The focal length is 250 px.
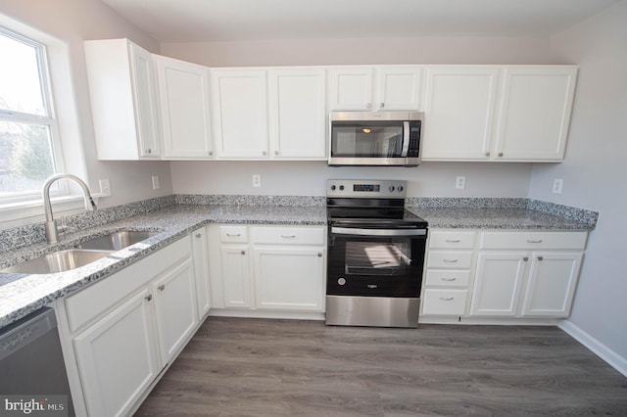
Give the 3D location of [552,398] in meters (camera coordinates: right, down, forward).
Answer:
(1.44, 1.15, 1.49)

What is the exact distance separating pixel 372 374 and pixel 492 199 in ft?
6.73

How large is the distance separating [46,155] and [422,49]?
3.07m

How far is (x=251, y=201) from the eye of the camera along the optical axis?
8.54 ft

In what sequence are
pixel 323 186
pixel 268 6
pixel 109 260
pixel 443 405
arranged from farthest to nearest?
pixel 323 186, pixel 268 6, pixel 443 405, pixel 109 260

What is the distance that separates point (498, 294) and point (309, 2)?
270cm

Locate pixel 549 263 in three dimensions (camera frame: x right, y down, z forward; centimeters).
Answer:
(190, 45, 198)

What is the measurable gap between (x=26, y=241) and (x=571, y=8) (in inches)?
151

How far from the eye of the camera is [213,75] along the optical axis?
7.01ft

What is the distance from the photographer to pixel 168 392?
4.95 feet

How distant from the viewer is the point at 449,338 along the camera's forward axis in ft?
6.57

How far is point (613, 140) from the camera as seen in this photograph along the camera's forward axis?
175 cm

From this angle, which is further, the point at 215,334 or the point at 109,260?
the point at 215,334

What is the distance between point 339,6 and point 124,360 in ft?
8.46

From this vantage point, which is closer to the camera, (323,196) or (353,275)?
(353,275)

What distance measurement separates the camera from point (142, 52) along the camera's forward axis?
1822 mm

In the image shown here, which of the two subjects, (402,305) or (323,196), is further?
(323,196)

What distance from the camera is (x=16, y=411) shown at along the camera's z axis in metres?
0.79

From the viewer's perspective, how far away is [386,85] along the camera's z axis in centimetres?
207

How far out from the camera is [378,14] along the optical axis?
190 centimetres

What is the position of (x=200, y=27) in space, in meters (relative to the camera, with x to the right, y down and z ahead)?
(-0.97, -1.55, 2.12)

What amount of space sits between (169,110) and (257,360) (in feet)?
6.81

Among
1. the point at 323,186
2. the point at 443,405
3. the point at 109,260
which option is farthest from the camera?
the point at 323,186
